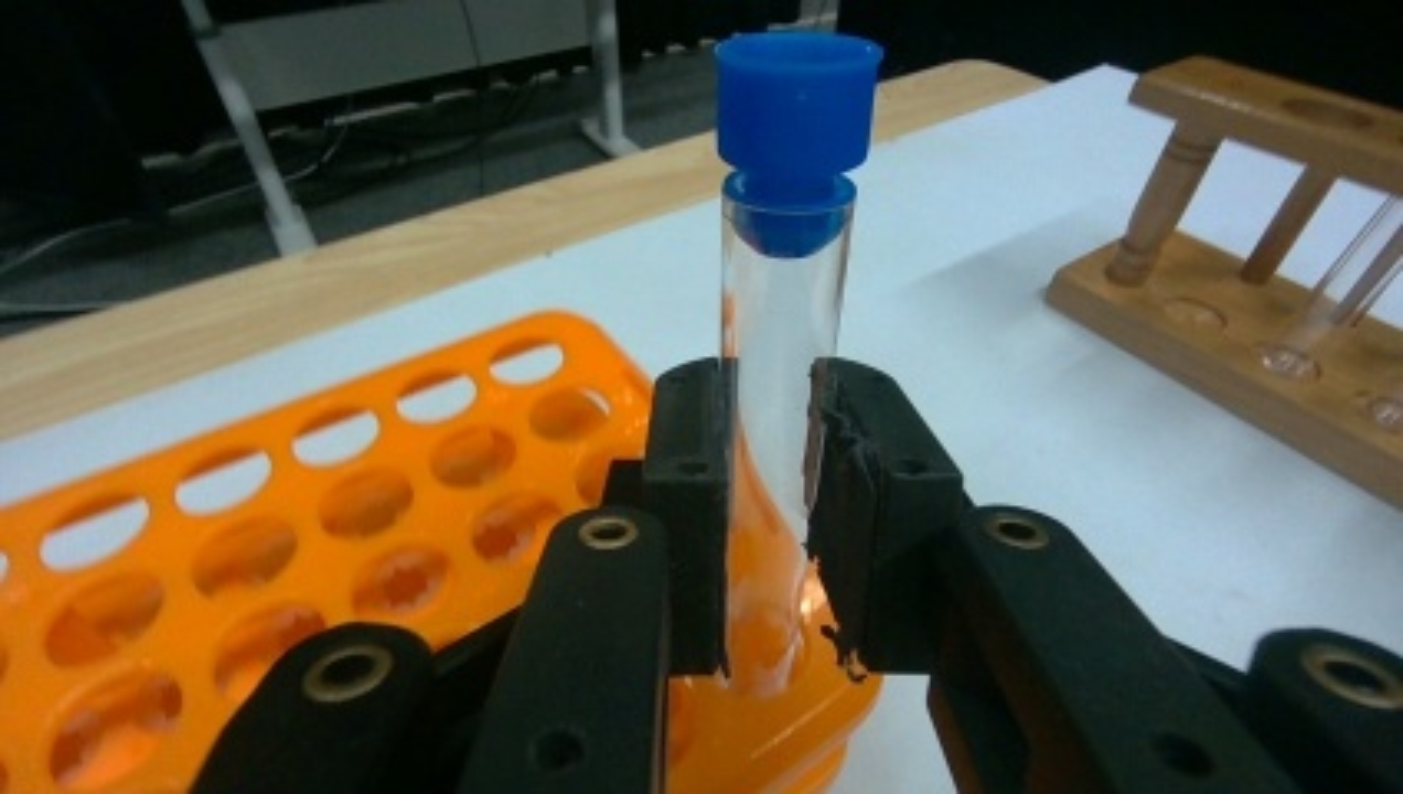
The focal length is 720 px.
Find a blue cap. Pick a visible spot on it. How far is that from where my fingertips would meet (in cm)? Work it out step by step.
Where the fingertips would meet: at (762, 445), depth ≈ 11.4 cm
Blue cap: at (795, 77), depth ≈ 5.5 cm
Ahead = object depth − fingertip depth = 5.5 − 11.4 = -5.9 cm
Right of the fingertips ≈ -0.2 cm
Down from the fingertips ≈ -3.2 cm
Total distance = √(ahead² + right² + down²) = √((-5.9)² + (-0.2)² + (-3.2)²) = 6.7 cm
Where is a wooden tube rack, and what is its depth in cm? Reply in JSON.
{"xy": [1189, 306], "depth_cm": 25.1}
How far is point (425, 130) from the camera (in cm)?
183.2
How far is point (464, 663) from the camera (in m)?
0.07
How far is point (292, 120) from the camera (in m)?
1.75
